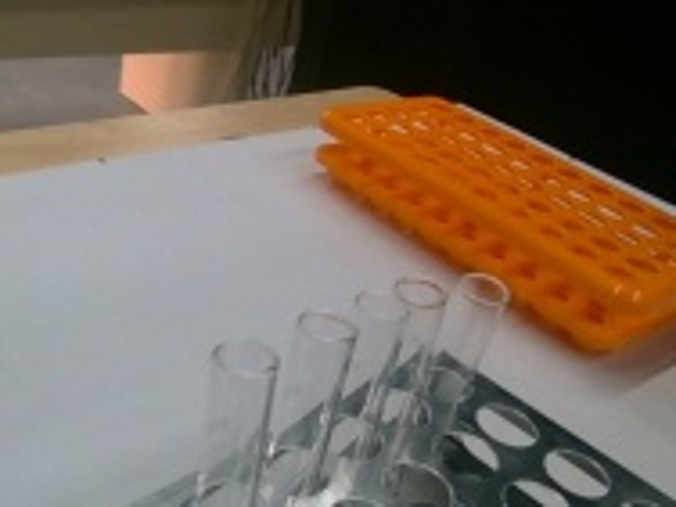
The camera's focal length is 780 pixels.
(1) which is deeper the point at (264, 210) or the point at (609, 372)
Solution: the point at (264, 210)
(2) Which is farther from the spot the photo was taken from, the point at (465, 181) or the point at (48, 433)?
Solution: the point at (465, 181)
(3) What distance separates the point at (465, 181) from the point at (609, 372)?
Solution: about 14 cm
